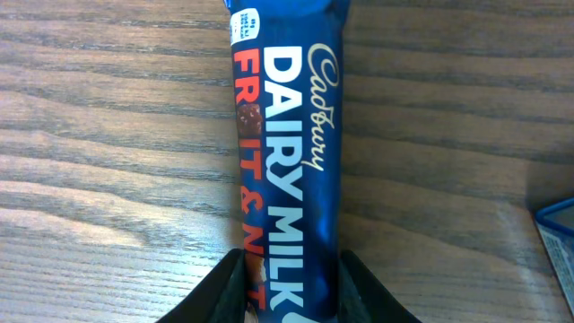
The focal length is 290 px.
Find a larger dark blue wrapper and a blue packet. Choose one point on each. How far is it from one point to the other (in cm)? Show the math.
Larger dark blue wrapper: at (285, 30), depth ≈ 7.4 cm
Blue packet: at (554, 216), depth ≈ 8.8 cm
Offset in the image plane ≈ 9.6 cm
Depth offset = 8.8 - 7.4 = 1.4 cm
Straight-line distance = sqrt(offset in the image plane^2 + depth offset^2) = sqrt(9.6^2 + 1.4^2) = 9.7 cm
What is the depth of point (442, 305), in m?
0.100
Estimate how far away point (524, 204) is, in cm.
9.4
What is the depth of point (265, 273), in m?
0.082
